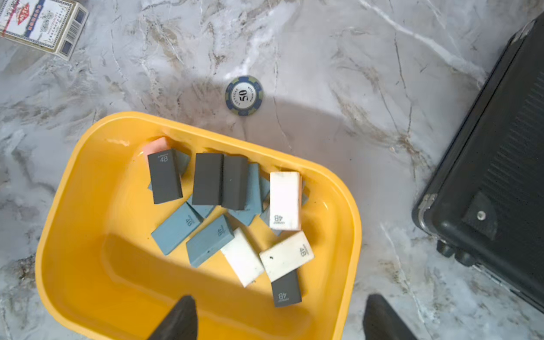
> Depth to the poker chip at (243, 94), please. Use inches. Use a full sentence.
The camera is separated from the poker chip at (243, 94) by 11.9 inches.
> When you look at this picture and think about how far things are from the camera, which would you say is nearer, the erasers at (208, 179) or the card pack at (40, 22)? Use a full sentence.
The nearer to the camera, of the erasers at (208, 179) and the card pack at (40, 22), is the erasers.
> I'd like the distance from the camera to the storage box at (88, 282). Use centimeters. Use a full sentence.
In this image, the depth of the storage box at (88, 282) is roughly 27.4 centimeters.
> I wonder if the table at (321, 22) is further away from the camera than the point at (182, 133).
Yes
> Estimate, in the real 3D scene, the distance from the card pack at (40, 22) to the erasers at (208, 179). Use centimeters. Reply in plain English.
Straight-line distance, the card pack at (40, 22) to the erasers at (208, 179): 26.0 centimeters.
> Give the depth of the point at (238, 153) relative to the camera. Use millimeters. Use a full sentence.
Seen from the camera, the point at (238, 153) lies at a depth of 259 millimeters.
